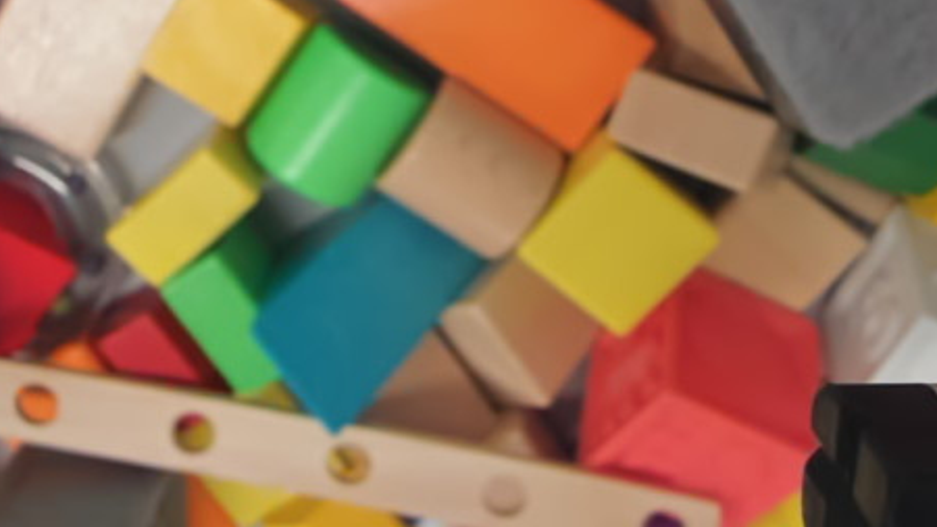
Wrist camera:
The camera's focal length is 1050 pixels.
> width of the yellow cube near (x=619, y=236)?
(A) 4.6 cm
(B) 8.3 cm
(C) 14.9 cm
(A) 4.6 cm
